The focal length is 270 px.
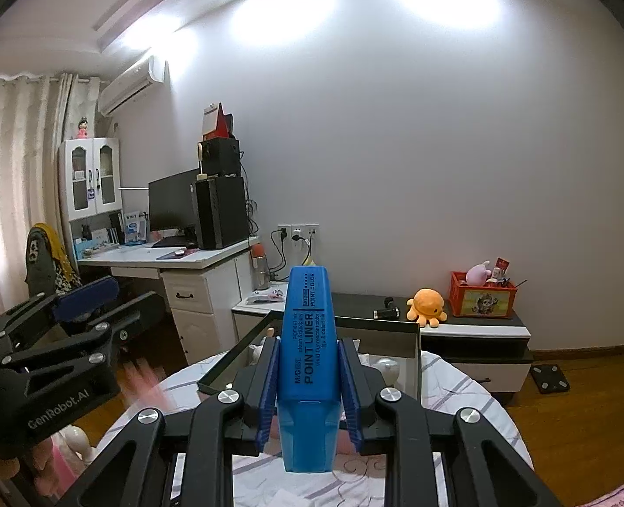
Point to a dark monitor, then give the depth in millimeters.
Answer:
(172, 207), 1555 millimeters

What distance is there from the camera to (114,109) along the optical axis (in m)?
1.702

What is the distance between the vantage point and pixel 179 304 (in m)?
1.199

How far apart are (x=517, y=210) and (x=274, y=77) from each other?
4.963 feet

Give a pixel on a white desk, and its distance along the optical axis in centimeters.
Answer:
(190, 263), 110.7 centimeters

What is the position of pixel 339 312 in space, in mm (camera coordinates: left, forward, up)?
(-129, 1253, -277)

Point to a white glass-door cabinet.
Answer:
(92, 176)

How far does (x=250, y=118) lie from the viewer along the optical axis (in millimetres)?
1419

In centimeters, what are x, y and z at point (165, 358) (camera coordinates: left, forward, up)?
(101.1, 154.3, -70.2)

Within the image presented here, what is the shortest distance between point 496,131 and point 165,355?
2.432m

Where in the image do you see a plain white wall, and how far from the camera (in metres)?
(421, 154), 1.195 metres

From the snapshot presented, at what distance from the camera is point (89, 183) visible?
162.3cm

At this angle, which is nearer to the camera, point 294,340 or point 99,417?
point 294,340

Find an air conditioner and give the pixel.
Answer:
(131, 87)

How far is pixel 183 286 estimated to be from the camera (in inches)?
45.47

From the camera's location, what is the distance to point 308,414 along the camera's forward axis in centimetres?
8.3

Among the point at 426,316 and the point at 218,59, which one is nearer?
the point at 426,316

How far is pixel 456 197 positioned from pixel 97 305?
140.0cm

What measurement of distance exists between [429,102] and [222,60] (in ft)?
4.284

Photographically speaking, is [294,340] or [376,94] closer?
[294,340]

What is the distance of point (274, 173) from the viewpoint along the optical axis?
1460 mm

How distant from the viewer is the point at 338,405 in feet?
0.287

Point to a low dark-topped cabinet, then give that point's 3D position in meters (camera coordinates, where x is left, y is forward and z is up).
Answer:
[465,329], at (-0.668, 0.995, -0.312)
